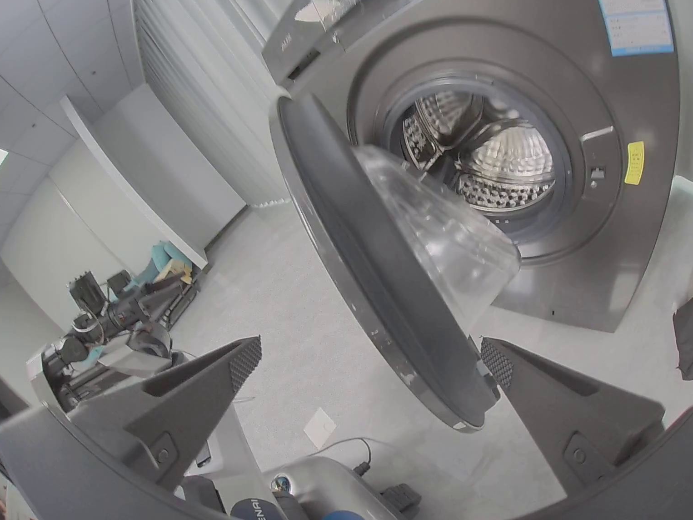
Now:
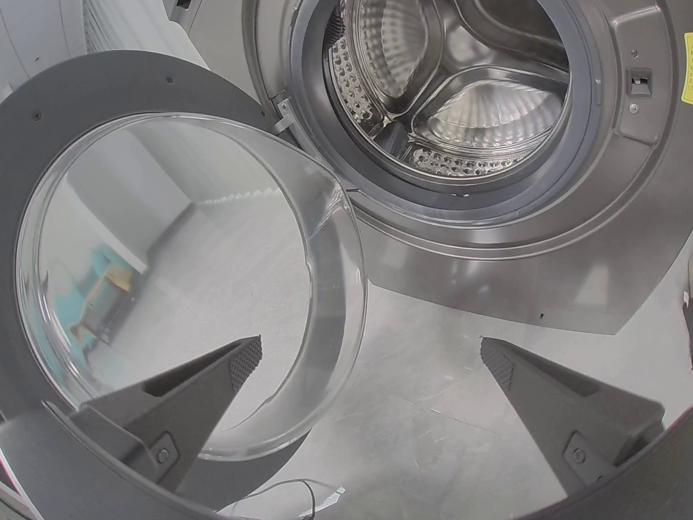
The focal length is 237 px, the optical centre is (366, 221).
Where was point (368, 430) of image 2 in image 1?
[415, 397]
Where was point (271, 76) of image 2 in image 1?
[364, 133]
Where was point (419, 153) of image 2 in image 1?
[464, 180]
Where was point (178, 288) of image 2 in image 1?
[240, 282]
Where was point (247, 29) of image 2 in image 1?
[348, 109]
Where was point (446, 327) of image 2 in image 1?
[481, 319]
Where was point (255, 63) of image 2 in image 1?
[351, 129]
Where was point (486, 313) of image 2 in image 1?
[512, 309]
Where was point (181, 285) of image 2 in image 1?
[243, 280]
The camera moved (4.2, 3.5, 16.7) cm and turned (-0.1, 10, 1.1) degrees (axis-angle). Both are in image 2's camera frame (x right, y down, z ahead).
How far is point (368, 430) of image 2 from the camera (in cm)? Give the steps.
Same point in image 1: (415, 397)
Lens distortion: too large to triangulate
Depth by eye: about 40.4 cm
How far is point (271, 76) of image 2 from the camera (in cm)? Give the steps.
Same point in image 1: (364, 133)
Lens distortion: too large to triangulate
Depth by eye: about 27.6 cm
